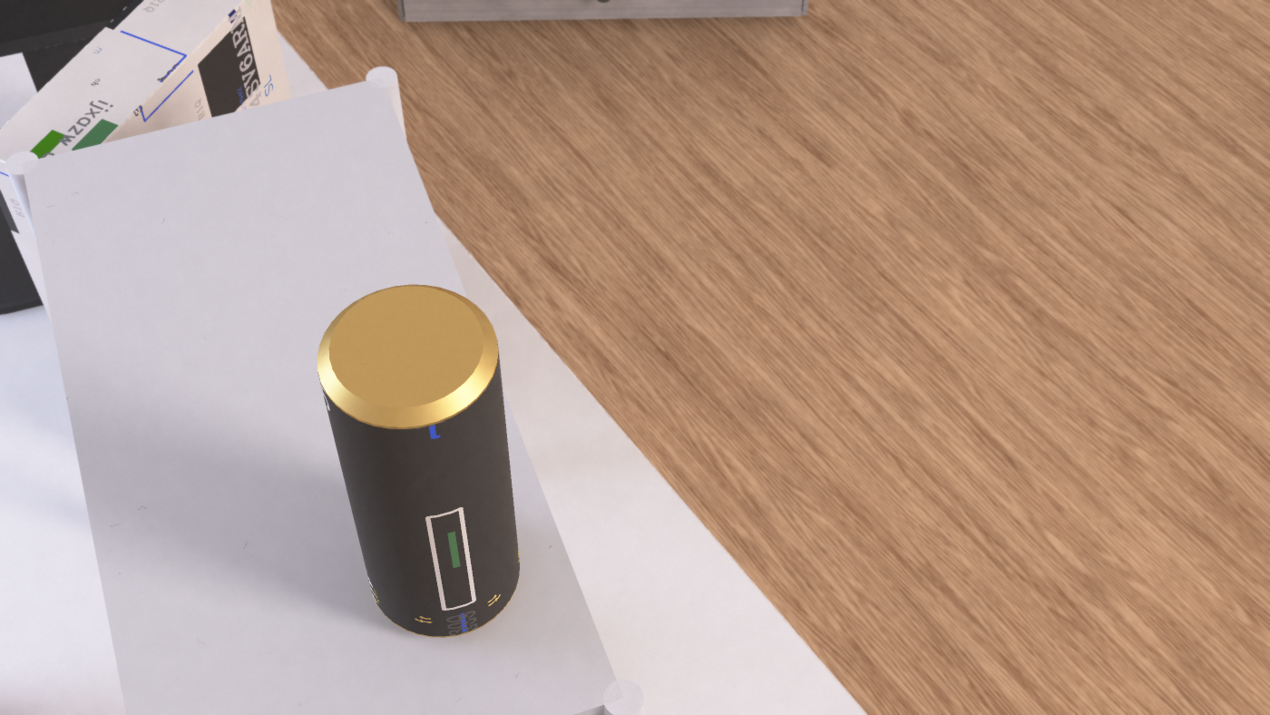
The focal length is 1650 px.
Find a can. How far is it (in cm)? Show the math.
Position in the image: (424, 455)
Edges: (342, 469), (508, 452)
Apparent size = √((508 - 342)² + (469 - 452)²) = 167 px
Real size ≈ 5.1 cm
Distance = focal length · real size / apparent size = 1650 · 5.1 / 167 = 50.4 cm
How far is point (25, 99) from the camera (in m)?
1.208
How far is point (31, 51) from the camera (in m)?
1.042
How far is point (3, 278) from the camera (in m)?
1.091
